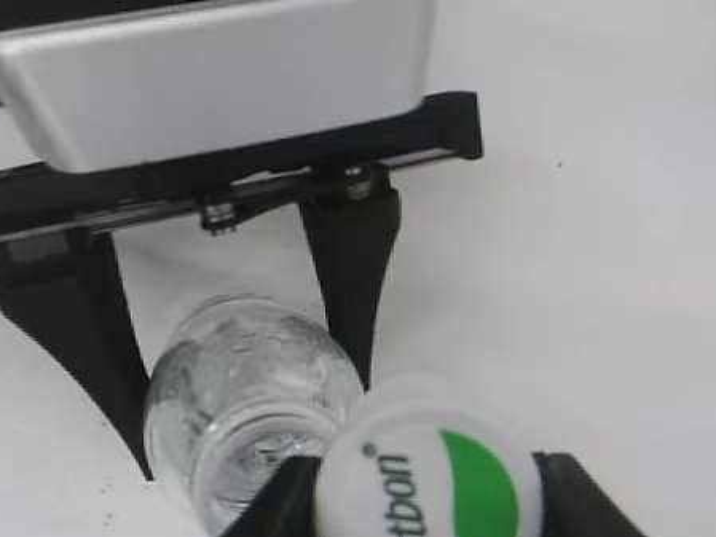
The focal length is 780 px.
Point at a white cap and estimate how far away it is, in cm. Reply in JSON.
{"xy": [428, 523], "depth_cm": 10.3}
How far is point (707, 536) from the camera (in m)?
0.380
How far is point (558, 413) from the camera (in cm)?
35.1
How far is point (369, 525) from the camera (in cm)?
10.4
